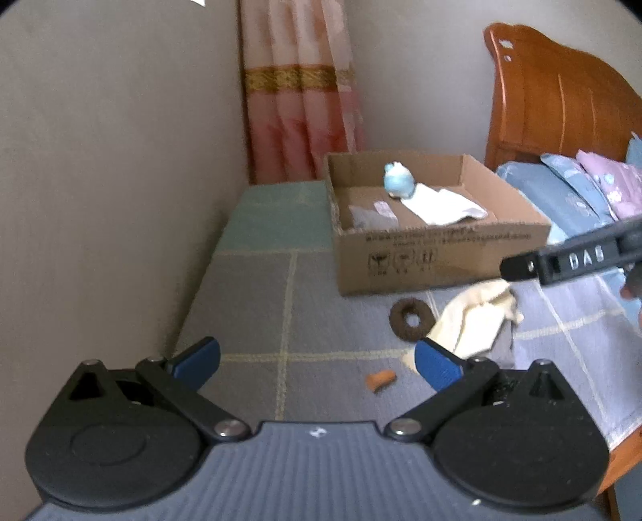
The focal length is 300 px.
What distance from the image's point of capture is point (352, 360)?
0.247 m

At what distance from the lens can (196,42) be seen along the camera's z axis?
0.324 meters

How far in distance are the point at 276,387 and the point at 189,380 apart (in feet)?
0.454

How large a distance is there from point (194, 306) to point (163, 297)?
0.138ft

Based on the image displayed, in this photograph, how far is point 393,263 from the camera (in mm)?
279

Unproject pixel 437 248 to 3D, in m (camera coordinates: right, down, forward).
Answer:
(0.114, -0.020, 0.271)

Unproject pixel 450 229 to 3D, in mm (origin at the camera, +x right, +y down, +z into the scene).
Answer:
(123, -37, 258)

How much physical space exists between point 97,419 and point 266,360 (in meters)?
0.205

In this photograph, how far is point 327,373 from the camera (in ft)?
0.783

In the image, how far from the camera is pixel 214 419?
63mm

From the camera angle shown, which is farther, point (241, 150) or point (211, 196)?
point (241, 150)

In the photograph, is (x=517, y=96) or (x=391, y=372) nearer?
(x=391, y=372)

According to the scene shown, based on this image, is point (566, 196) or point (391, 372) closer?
point (391, 372)

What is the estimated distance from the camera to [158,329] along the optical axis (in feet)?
0.828

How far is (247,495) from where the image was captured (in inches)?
1.56

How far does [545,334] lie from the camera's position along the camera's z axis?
0.242m

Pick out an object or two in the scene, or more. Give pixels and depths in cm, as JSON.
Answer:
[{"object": "open cardboard box", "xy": [437, 256], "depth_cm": 27.8}, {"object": "pink curtain", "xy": [299, 92], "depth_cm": 65.5}, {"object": "blue plush toy", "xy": [398, 180], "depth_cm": 42.9}, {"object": "grey checked spread", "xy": [257, 296], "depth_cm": 31.3}, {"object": "white cloth", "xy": [445, 204], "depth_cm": 38.0}, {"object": "cream cloth", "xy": [477, 316], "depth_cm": 24.2}]

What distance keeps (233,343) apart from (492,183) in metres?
0.411
